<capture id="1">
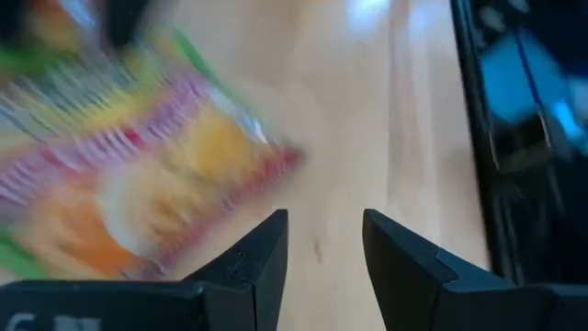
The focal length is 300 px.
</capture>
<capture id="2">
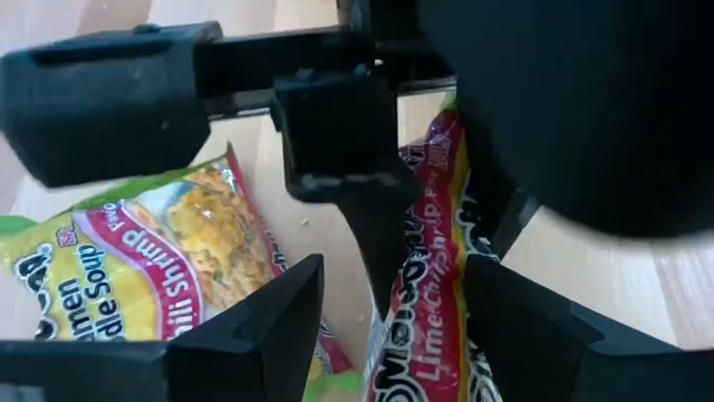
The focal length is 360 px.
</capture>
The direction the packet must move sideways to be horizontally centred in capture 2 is right.
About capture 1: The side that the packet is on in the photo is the left.
